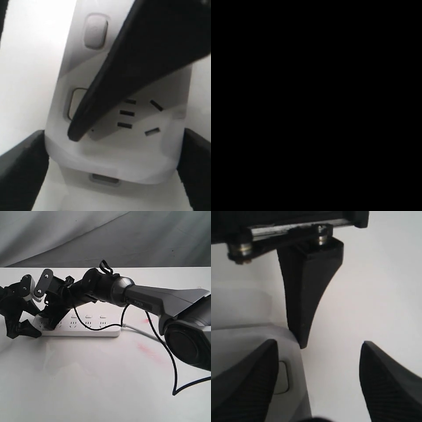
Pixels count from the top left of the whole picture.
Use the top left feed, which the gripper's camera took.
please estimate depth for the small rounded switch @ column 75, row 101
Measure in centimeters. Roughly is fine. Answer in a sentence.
The small rounded switch @ column 75, row 101 has a depth from the camera of 11 centimeters.
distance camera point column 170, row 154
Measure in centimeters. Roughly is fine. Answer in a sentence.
Relative to the camera, point column 170, row 154 sits at a depth of 10 centimeters.
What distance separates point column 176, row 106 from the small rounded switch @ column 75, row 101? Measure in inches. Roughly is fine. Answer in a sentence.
Measured in 3D, the distance from point column 176, row 106 to the small rounded switch @ column 75, row 101 is 2 inches.
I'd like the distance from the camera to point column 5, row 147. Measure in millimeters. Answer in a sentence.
In this image, the depth of point column 5, row 147 is roughly 149 millimeters.
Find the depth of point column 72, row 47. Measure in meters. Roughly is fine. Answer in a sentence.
The z-distance from the camera to point column 72, row 47 is 0.12 meters.
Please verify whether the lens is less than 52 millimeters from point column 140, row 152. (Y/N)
N.
